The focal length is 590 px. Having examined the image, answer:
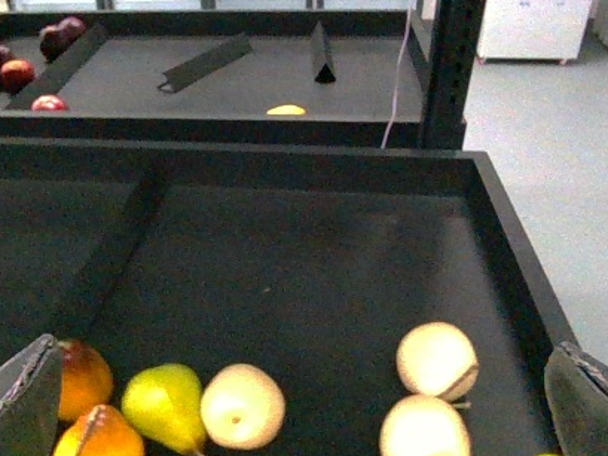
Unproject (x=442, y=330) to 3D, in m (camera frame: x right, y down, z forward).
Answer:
(0.139, 0.104, 0.611)

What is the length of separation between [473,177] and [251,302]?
41.1cm

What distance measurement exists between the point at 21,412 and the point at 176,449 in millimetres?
487

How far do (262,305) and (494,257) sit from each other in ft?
1.015

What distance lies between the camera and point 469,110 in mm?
1936

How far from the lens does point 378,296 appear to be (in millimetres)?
749

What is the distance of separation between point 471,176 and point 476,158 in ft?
0.094

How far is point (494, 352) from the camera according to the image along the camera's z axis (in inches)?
26.35

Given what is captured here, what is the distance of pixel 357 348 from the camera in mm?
674

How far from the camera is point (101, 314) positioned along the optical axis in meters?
0.705

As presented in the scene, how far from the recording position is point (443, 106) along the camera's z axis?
94.8 cm

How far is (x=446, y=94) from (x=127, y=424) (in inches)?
26.80

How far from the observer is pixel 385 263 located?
80.1cm

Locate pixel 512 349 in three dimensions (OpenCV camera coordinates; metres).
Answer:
(0.228, 0.135, 0.672)

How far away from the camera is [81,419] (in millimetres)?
498

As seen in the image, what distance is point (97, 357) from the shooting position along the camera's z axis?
584 mm

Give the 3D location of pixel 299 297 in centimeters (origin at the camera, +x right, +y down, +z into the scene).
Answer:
(-0.7, 8.7, 73.9)
